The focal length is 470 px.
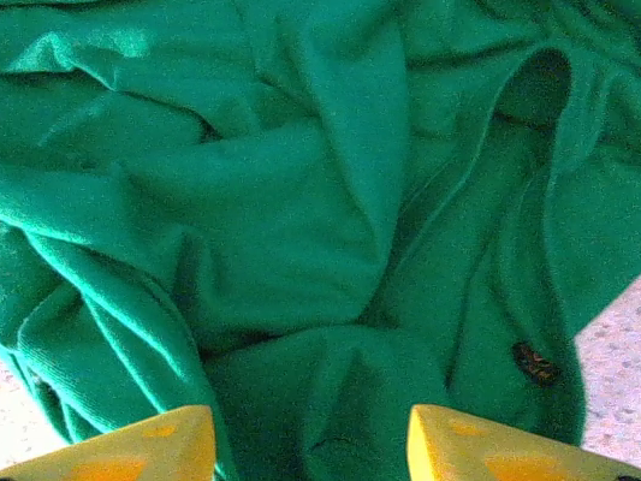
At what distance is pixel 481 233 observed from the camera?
0.637ft

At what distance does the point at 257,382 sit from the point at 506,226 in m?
0.109

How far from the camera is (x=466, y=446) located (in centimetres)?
7.2

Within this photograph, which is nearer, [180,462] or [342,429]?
[180,462]

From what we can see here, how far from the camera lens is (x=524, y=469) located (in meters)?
0.071

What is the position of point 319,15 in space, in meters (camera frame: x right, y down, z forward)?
(-0.001, -0.082, 0.173)

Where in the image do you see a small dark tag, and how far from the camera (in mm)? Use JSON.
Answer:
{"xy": [535, 364], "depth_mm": 173}

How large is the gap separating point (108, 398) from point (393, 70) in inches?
6.00

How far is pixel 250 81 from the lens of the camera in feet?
0.693

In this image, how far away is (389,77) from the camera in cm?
18.1

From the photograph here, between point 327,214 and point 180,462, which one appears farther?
point 327,214

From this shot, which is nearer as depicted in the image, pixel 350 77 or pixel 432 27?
pixel 350 77

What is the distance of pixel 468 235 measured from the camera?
195 mm

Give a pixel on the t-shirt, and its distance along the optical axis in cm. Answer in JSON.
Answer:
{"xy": [278, 201], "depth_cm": 16.4}

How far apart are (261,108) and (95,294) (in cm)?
10.9

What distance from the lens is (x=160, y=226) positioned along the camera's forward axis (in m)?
0.148

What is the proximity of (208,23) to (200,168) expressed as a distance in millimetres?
104

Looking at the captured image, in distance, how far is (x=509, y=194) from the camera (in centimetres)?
19.4

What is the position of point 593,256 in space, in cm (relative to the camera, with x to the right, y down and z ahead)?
(10.6, 0.6, 18.5)
